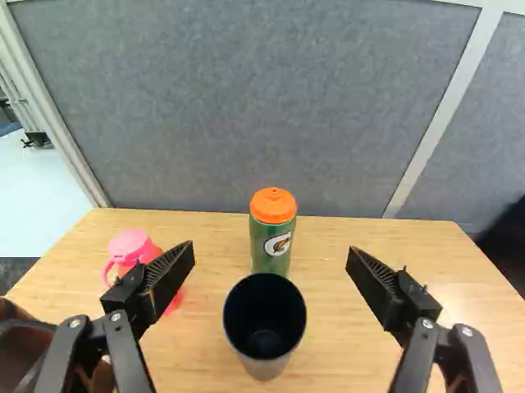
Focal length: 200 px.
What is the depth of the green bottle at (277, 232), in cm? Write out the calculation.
Physical size: about 6.9 cm
Opposite edges: (249, 232), (294, 232)
Size in the image = 294 - 249 = 45 px
Distance = focal length * physical size / size in the image = 200 * 6.9 / 45 = 30.7 cm
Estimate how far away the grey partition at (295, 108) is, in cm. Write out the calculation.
Physical size: about 80.8 cm
Opposite edges: (59, 108), (435, 108)
Size in the image = 435 - 59 = 376 px
Distance = focal length * physical size / size in the image = 200 * 80.8 / 376 = 43.0 cm
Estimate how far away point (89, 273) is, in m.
0.405
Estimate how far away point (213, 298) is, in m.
0.376
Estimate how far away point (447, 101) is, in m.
0.393
